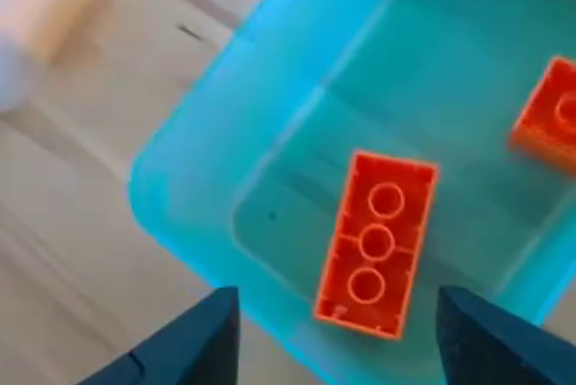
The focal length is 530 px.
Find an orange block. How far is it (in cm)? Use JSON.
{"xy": [390, 186], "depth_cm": 19.7}
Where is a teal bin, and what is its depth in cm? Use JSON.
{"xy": [386, 56], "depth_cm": 23.2}
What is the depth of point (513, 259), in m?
0.204
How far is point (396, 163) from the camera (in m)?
0.196
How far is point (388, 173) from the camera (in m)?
0.199
